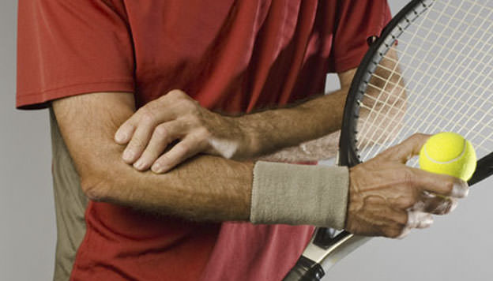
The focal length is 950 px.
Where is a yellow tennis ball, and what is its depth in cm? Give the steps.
Pixel: (449, 155)
Edges: (421, 148), (475, 162)
Size in the image = √((475 - 421)² + (162 - 148)²) = 56 px
True size ≈ 6.5 cm
Depth = focal length · true size / size in the image = 950 · 6.5 / 56 = 110.3 cm
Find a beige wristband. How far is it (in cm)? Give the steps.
Pixel: (299, 194)
Edges: (252, 192), (347, 196)
Size in the image = √((347 - 252)² + (196 - 192)²) = 95 px
True size ≈ 11.2 cm
Depth = focal length · true size / size in the image = 950 · 11.2 / 95 = 112.0 cm
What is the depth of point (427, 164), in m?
1.125
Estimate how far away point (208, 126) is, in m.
1.172
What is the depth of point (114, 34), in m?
1.178
